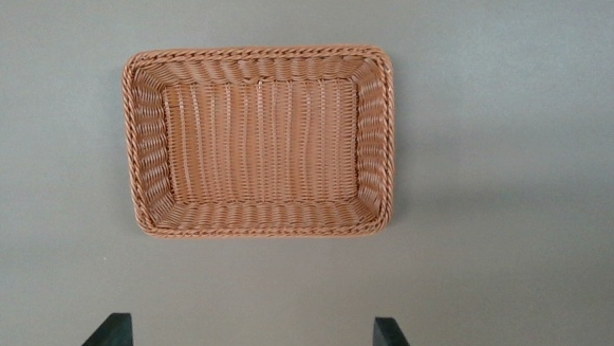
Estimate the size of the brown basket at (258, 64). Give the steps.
Real span ≈ 34.6 cm
Edge pixels: (127, 146), (394, 139)
Span in the image = √((394 − 127)² + (146 − 139)²) = 267 px
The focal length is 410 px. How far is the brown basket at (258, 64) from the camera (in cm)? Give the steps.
Depth = focal length × real span / span in the image = 410 × 34.6 / 267 = 53.1 cm
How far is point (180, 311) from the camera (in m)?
0.638
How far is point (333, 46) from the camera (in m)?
0.509
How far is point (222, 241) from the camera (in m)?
0.617
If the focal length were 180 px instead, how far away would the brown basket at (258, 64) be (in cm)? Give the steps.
Depth = focal length × real span / span in the image = 180 × 34.6 / 267 = 23.3 cm
